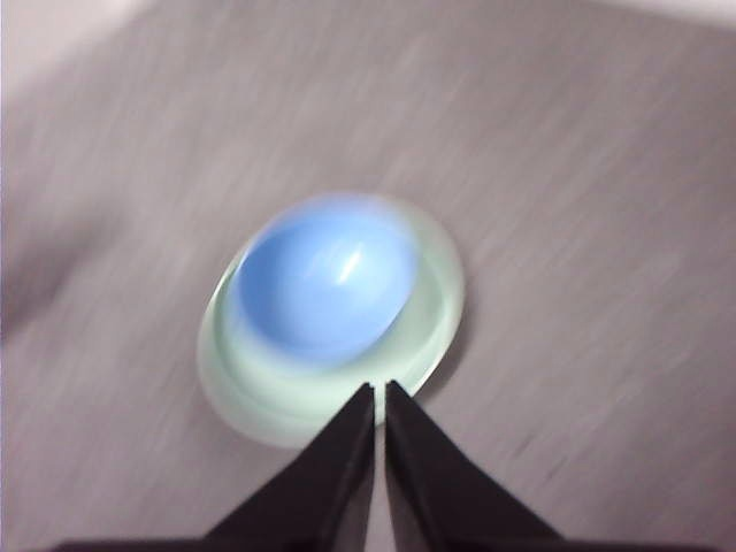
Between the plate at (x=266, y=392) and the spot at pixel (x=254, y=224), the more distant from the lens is the spot at pixel (x=254, y=224).
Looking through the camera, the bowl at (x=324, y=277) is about 0.437 m away.
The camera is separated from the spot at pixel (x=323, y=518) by 0.070 m.
